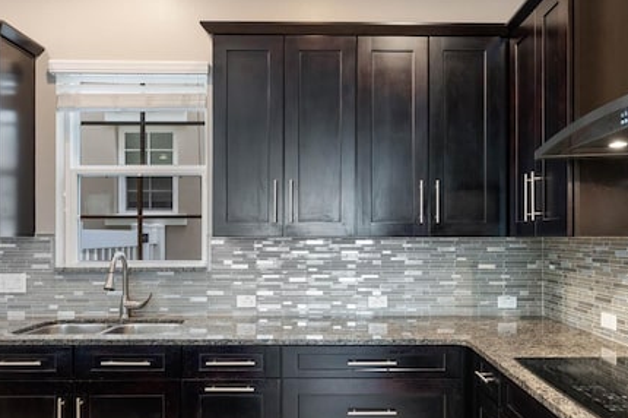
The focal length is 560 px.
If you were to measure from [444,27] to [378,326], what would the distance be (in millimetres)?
1595

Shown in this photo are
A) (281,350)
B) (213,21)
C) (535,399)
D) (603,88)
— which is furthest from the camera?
(213,21)

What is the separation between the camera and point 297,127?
295 centimetres

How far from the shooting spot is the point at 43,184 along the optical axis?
3272 mm

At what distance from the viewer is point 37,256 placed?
3.26 metres

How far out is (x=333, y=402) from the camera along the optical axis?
256 cm

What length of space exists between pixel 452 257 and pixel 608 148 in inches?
54.6

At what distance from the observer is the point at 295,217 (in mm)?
2926

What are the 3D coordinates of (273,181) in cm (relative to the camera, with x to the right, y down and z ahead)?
(-21, -14, 294)

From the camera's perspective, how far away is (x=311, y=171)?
2939 millimetres

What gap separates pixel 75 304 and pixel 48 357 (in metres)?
0.68

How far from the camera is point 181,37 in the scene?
3.29 m

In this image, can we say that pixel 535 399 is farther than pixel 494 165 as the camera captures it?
No

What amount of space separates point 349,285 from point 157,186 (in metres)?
1.29

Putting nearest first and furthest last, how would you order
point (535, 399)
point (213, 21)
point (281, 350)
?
point (535, 399), point (281, 350), point (213, 21)

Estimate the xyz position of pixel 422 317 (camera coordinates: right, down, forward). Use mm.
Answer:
(623, 622, 3133)

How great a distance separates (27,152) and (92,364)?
1.33 m

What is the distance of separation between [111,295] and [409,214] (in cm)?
177

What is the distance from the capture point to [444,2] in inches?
129

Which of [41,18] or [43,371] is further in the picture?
[41,18]

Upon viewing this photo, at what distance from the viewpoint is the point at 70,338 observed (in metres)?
2.61

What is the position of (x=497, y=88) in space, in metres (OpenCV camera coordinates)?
(0.97, -0.63, 2.92)
